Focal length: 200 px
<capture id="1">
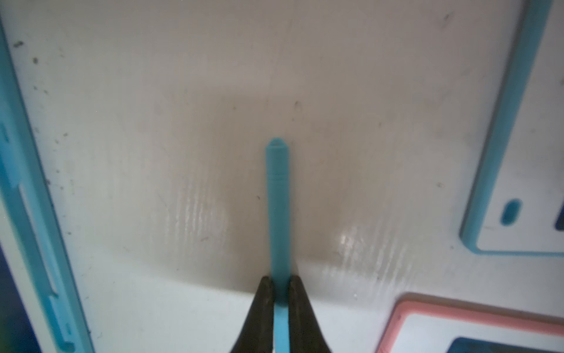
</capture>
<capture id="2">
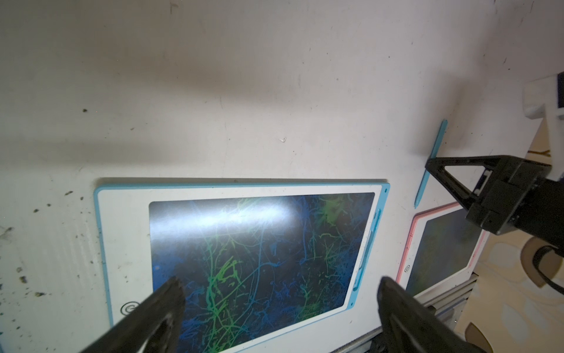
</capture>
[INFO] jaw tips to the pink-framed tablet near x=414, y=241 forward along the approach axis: 7.2 inches
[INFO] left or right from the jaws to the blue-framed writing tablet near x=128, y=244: left
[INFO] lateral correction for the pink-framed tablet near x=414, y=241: right
